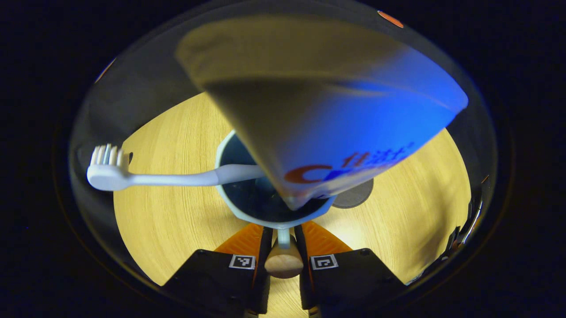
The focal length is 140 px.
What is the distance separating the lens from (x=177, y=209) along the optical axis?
0.672 feet

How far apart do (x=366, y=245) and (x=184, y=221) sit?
34.1 cm

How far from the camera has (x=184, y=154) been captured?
0.239 metres

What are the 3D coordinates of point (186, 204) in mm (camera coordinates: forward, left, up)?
(210, 180, -90)

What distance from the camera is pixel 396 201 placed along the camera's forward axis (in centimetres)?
20.7

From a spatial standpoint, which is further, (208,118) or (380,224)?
(208,118)

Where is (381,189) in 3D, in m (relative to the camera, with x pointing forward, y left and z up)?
(0.220, -0.191, -0.059)

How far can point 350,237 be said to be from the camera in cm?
18.8

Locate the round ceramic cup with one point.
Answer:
[230,194]

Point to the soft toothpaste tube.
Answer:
(336, 128)

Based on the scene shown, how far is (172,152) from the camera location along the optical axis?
0.241m

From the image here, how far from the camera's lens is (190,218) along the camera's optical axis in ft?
0.658

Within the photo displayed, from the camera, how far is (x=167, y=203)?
0.207m

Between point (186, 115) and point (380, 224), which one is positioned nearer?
point (380, 224)

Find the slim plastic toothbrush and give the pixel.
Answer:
(177, 177)

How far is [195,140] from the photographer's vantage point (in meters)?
0.250

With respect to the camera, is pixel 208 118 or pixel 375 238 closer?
pixel 375 238

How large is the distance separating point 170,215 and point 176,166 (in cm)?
11.8

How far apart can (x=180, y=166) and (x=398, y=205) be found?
17.78 inches

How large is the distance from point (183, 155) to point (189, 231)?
17.3 cm
